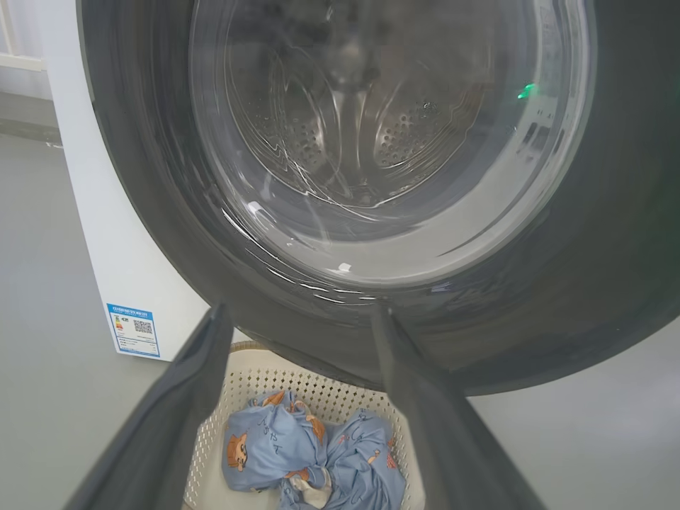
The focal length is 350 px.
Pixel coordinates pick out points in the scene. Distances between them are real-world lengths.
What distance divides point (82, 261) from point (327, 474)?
2.076ft

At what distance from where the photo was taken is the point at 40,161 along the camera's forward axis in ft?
3.136

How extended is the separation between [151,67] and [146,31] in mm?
28

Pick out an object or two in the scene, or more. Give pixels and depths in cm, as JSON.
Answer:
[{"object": "washer", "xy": [100, 234], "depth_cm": 40.0}]

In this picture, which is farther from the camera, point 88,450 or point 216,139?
point 88,450

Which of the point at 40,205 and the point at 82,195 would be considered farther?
the point at 40,205

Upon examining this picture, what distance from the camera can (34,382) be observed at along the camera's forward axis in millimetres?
478

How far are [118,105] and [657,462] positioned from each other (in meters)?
0.957

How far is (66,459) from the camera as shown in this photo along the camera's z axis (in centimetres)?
41.6

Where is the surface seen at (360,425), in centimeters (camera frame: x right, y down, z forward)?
(2.4, 20.8, 43.7)

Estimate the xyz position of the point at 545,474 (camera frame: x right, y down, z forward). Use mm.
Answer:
(316, 340, 563)

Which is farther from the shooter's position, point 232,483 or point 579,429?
point 579,429

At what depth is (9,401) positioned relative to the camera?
44.7cm

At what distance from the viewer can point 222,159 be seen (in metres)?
0.357

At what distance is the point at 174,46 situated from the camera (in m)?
0.285

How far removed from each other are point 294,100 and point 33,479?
1.782 feet

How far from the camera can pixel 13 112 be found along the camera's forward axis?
38.81 inches

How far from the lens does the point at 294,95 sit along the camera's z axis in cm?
35.5
